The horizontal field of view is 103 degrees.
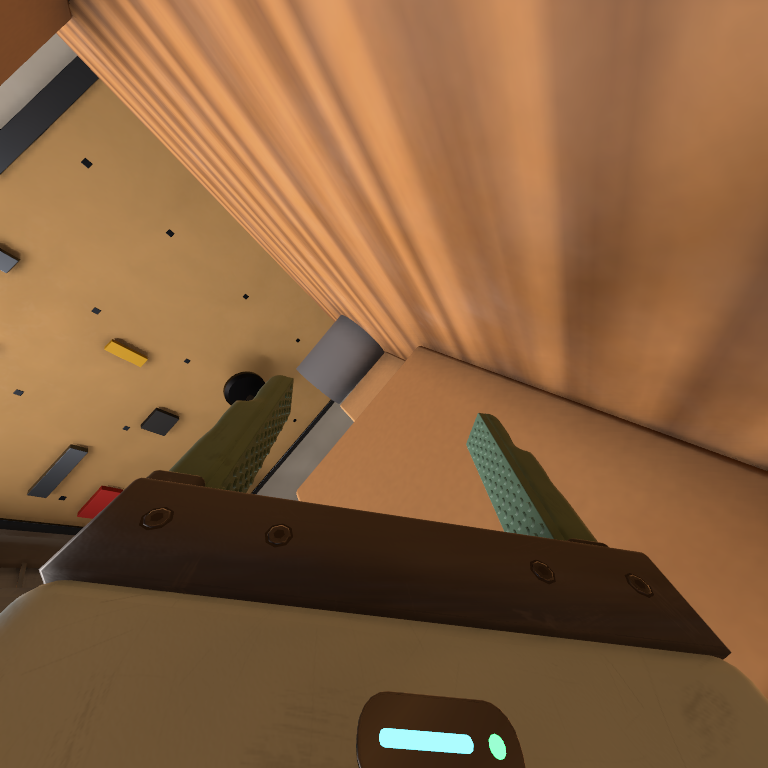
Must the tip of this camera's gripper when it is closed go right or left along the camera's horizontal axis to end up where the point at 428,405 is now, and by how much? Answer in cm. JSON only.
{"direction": "right", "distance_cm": 4.1}

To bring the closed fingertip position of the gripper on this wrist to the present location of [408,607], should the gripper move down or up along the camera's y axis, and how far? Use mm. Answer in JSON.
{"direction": "down", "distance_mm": 21}

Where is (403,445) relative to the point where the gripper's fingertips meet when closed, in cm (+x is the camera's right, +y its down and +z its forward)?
(1.7, 4.1, 12.2)

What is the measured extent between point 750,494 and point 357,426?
0.277 m

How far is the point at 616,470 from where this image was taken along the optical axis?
16.3 centimetres

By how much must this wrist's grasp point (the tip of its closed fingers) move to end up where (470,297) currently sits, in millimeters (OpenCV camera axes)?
(53, -67, 34)

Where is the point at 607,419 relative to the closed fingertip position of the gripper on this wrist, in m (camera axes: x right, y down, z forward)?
(0.132, 0.007, 0.028)

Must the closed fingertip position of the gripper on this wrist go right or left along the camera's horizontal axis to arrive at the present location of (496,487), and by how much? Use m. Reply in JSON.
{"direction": "right", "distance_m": 0.044}

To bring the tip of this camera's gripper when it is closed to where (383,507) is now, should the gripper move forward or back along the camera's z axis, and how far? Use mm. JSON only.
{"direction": "forward", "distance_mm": 95}

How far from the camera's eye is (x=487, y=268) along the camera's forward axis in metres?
0.151

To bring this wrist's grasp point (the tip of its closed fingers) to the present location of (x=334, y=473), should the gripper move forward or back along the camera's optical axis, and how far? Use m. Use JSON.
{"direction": "forward", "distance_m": 0.161}

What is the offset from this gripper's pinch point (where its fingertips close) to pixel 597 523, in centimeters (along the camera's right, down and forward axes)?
(10.9, 5.7, 0.3)

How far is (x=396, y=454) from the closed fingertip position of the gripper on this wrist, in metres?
0.131

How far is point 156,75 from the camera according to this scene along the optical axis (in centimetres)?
24.0

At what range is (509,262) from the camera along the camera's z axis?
0.448ft

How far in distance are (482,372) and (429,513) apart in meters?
0.125

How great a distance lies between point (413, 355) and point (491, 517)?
19.8cm

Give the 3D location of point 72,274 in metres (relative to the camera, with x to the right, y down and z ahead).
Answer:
(-1.223, -0.430, 1.194)

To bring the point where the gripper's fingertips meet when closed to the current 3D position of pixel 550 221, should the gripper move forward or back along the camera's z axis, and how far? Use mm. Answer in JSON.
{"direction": "back", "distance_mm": 47}

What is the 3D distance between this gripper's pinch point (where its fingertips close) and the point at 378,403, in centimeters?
18.4
